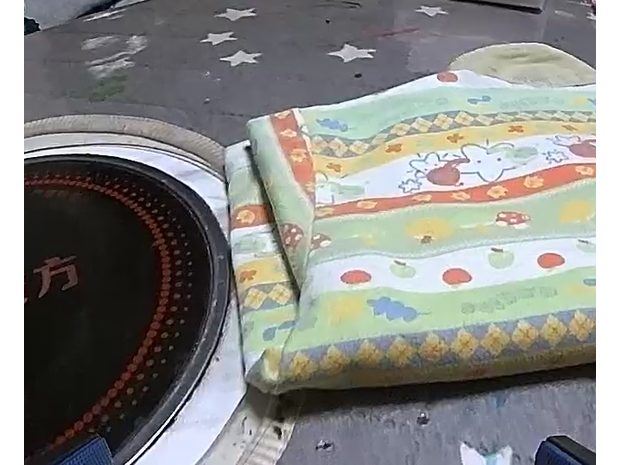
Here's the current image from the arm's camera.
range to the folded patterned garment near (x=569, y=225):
0.238 m
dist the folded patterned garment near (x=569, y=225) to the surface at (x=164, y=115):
0.233 m
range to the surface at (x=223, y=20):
0.486 m
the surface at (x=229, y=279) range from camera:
0.262 m
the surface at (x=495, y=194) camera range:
0.258 m
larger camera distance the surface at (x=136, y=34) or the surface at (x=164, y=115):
the surface at (x=136, y=34)
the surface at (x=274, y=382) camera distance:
0.196 m
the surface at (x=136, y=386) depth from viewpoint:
0.221 m
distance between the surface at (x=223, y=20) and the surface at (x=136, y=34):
0.067 m
